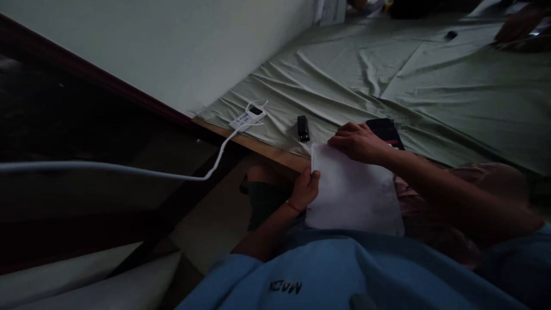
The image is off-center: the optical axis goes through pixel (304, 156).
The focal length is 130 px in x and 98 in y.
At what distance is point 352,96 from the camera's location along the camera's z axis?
519 millimetres

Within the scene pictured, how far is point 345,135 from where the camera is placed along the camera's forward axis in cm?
29.2

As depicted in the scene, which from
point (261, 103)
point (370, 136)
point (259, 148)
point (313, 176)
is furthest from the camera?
point (261, 103)

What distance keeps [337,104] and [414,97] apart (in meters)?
0.26

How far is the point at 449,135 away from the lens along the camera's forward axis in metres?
0.39

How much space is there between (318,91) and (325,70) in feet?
0.60

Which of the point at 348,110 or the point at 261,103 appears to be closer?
the point at 348,110

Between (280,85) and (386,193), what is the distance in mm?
690

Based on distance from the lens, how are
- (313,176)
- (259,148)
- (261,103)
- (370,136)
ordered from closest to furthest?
(370,136)
(313,176)
(259,148)
(261,103)

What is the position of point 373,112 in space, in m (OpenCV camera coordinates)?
(0.245, -0.209, 0.478)

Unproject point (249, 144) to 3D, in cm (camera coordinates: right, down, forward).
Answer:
(-20.7, -6.5, 50.9)

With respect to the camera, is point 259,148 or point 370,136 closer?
point 370,136

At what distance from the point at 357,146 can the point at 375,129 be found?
0.24 metres

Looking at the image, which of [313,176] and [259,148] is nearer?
[313,176]

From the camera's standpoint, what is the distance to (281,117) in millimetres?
533

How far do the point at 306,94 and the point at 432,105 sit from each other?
0.45m

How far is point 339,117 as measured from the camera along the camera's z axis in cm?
48.4

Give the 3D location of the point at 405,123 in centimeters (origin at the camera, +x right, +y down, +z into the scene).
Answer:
(30.9, -13.6, 41.2)

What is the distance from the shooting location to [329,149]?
0.34 m

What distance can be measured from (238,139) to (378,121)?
1.702 ft

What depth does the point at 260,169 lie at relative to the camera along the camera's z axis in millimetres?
557

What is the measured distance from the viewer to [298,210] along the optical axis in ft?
1.02

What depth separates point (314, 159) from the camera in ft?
1.12
